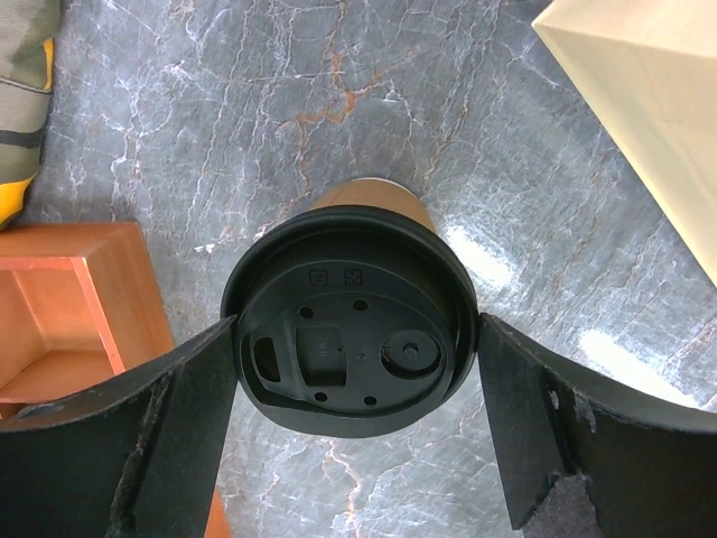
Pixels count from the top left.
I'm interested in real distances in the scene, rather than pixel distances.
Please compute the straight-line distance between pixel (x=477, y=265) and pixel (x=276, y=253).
0.138 m
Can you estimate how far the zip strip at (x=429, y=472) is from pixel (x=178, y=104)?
No zip strip in this image
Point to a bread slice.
No bread slice in this image
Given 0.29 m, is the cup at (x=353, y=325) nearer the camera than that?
Yes
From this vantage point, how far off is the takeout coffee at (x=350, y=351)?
0.137 m
